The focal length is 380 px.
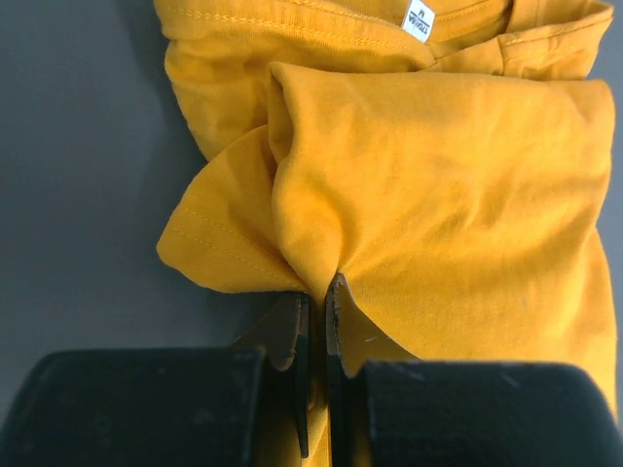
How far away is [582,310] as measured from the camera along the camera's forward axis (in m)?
0.187

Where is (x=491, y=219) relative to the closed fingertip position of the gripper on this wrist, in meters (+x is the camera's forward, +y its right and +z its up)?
(0.011, 0.073, 0.025)

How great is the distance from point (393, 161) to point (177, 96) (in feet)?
0.251

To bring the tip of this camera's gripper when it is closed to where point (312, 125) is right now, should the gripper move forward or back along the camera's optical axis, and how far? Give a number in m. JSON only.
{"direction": "back", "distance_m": 0.029}

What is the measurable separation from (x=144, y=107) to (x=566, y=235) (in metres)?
0.188

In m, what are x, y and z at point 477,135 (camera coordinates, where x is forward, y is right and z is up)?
(0.152, 0.065, 0.040)

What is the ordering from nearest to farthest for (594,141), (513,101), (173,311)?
(173,311), (513,101), (594,141)

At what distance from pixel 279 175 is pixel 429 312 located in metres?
0.080

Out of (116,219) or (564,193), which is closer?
(116,219)

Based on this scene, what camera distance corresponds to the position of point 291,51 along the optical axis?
13.4 centimetres

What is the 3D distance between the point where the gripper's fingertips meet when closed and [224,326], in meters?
0.041

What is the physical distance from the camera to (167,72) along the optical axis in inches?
4.83

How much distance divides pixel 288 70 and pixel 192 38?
32 mm

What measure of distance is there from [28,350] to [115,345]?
0.025 meters

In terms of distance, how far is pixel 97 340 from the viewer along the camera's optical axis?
0.131m

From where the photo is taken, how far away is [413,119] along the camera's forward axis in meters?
0.138

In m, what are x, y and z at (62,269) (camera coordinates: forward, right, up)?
(0.123, -0.083, -0.012)

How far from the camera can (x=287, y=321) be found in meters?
0.095

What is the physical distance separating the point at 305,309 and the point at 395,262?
0.175ft

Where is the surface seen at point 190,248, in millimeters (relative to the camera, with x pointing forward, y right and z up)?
(119, -39, -4)

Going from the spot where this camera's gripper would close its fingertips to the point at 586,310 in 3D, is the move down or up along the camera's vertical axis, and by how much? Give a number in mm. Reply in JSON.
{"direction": "down", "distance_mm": 19}

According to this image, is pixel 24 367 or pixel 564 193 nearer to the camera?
pixel 24 367

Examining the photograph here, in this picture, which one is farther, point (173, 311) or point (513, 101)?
point (513, 101)

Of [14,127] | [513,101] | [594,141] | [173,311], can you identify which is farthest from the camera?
[594,141]

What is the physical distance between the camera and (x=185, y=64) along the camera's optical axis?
124 mm

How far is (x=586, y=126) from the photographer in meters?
0.181

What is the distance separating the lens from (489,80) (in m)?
0.157
